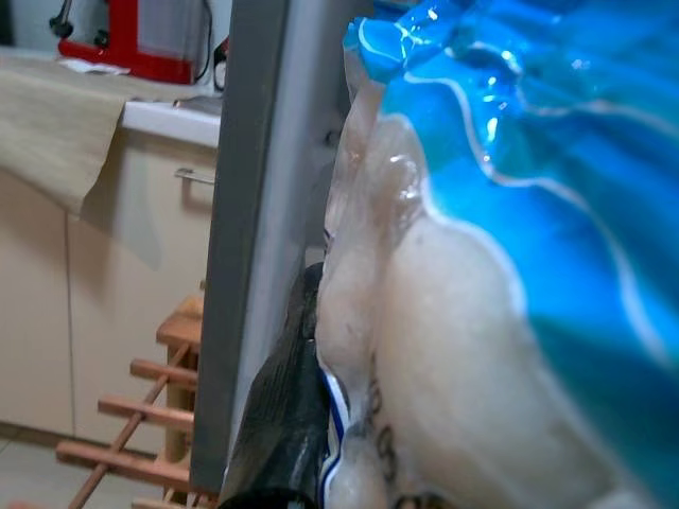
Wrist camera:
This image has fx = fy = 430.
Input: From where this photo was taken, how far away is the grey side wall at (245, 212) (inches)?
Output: Roughly 8.4 in.
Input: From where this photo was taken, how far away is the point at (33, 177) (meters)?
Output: Roughly 0.593 m.
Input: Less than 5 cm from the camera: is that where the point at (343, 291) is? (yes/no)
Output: No.
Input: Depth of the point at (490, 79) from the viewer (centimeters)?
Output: Roughly 6.6 cm.
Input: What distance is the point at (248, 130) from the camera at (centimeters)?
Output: Roughly 19.8 cm.
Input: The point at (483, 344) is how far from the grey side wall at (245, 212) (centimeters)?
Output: Roughly 17.6 cm.
